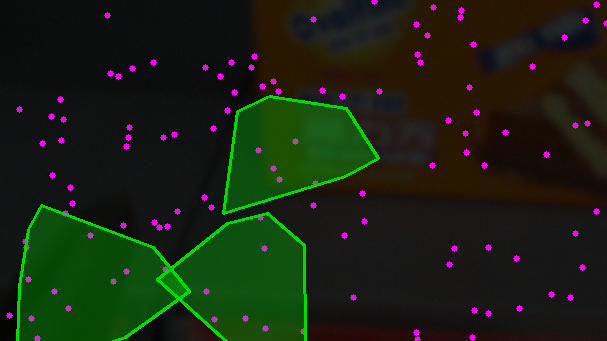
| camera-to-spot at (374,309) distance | 0.23 m |
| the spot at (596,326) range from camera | 0.22 m |
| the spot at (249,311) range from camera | 0.24 m |
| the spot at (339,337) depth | 0.23 m |
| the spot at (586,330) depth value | 0.22 m |
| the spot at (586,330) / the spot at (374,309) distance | 0.07 m |
